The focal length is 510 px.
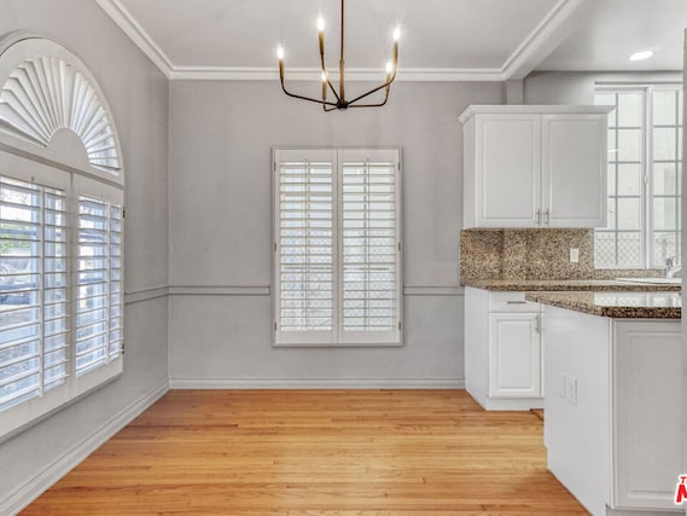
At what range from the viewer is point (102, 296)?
307cm

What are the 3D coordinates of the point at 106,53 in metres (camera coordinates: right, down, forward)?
(-1.51, -1.30, 3.25)

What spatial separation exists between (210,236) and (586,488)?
10.9ft

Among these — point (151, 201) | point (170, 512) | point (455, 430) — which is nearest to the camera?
point (170, 512)

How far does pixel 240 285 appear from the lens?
14.5 ft

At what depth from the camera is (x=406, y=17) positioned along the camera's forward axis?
3.46 m

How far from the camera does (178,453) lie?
297 cm

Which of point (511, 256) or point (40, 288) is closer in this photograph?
point (40, 288)

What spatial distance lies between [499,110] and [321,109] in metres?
1.47

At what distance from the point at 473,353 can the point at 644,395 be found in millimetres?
2093

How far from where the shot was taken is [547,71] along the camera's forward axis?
4.40 m

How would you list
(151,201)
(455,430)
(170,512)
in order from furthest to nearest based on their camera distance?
(151,201), (455,430), (170,512)

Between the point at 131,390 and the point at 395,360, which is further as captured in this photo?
the point at 395,360

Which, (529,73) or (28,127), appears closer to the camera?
(28,127)

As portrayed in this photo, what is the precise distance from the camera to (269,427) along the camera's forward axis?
3.43m

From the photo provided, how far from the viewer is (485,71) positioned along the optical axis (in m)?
4.39

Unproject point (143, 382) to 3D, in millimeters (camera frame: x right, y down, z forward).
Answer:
(-1508, 936, 3839)

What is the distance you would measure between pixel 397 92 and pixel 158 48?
1.97 metres

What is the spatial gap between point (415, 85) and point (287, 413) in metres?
2.92

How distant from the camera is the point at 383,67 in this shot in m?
4.32

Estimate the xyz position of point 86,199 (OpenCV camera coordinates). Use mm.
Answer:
(-1455, -328, 2890)

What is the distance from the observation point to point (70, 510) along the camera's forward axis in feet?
7.64

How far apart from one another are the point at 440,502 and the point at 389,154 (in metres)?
2.84
